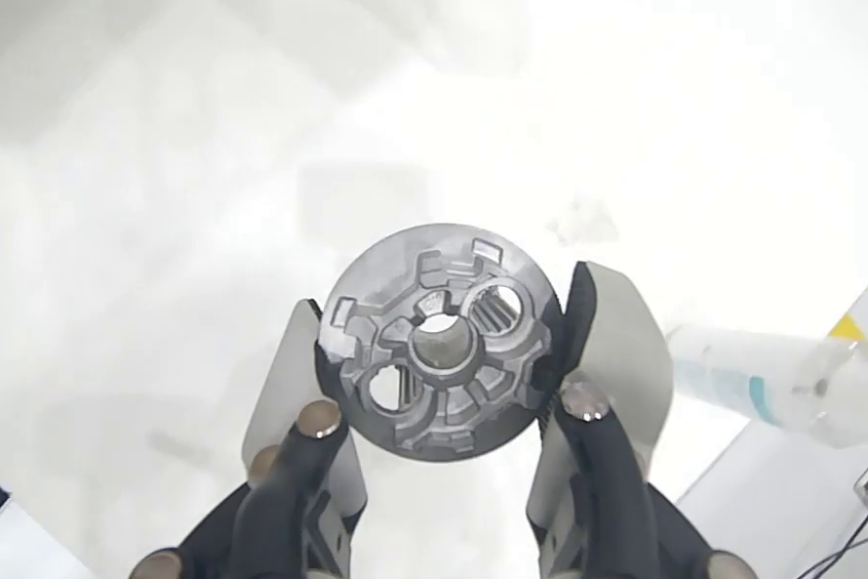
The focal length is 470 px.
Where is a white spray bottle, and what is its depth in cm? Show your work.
Position in the image: (793, 388)
Edge pixels: (821, 441), (852, 341)
Apparent span = sqrt((852 - 821)**2 + (441 - 341)**2) = 105 px
Physical span ~ 3.9 cm
Distance = focal length * physical span / apparent span = 470 * 3.9 / 105 = 17.5 cm
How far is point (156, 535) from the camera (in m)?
0.221
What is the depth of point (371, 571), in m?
0.238
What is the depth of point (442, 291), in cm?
10.1
